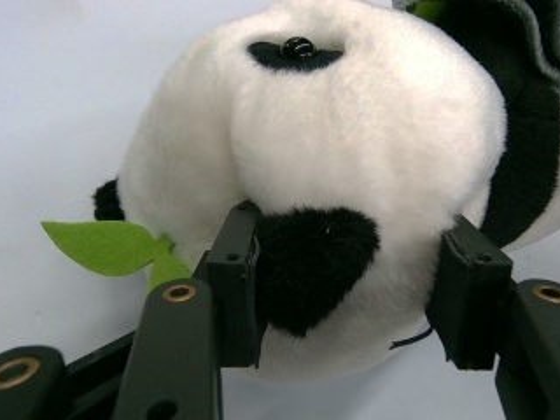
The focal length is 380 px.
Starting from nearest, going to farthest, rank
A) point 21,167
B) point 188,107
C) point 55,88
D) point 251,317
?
point 251,317 → point 188,107 → point 21,167 → point 55,88

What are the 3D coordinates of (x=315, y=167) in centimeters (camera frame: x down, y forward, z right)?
(-1.2, 10.9, 1.1)

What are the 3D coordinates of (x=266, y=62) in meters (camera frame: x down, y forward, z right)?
(-0.039, 0.100, -0.003)

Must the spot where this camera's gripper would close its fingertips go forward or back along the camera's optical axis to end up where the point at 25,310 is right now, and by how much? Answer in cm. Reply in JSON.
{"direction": "forward", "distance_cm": 3.3}

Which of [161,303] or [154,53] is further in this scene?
[154,53]

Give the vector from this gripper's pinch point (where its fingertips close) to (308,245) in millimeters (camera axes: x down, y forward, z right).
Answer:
(1, -26, -11)

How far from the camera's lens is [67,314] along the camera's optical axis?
5.87 inches

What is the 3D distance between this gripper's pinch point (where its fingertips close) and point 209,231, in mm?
40

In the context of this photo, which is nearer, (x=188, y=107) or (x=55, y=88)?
(x=188, y=107)

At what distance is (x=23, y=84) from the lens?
201mm

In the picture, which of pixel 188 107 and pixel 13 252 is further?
pixel 13 252

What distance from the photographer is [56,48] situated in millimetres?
224

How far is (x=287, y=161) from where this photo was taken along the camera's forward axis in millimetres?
111

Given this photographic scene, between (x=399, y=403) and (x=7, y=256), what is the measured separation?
0.577 feet

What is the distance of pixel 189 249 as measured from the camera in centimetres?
12.5

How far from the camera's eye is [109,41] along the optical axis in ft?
0.793

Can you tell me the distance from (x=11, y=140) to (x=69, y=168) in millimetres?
27

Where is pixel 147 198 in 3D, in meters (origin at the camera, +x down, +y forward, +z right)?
(-0.004, 0.133, -0.045)

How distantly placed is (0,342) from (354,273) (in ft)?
0.421

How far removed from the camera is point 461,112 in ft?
0.337

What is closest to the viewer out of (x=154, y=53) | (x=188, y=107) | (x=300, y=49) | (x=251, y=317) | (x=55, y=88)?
(x=251, y=317)

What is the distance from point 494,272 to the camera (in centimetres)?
6.9

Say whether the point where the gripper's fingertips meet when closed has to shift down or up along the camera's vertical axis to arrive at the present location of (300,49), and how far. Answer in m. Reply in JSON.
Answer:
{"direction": "up", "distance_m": 0.050}

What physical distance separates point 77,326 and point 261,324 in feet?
0.316

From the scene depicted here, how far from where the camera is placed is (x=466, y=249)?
0.244ft

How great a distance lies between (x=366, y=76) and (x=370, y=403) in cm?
13.8

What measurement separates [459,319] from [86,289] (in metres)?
0.140
